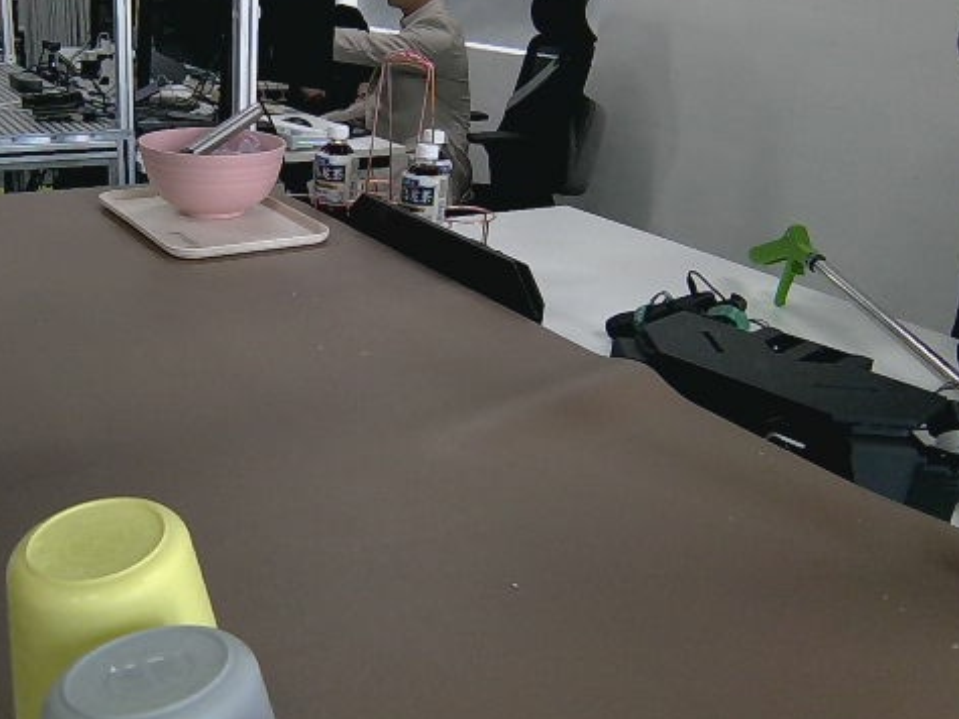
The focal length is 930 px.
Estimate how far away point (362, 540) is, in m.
0.580
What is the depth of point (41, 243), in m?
1.118
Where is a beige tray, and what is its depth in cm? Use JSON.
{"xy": [275, 223], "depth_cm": 123.6}
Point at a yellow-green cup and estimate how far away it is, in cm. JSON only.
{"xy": [105, 570], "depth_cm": 28.3}
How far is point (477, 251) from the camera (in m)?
1.037
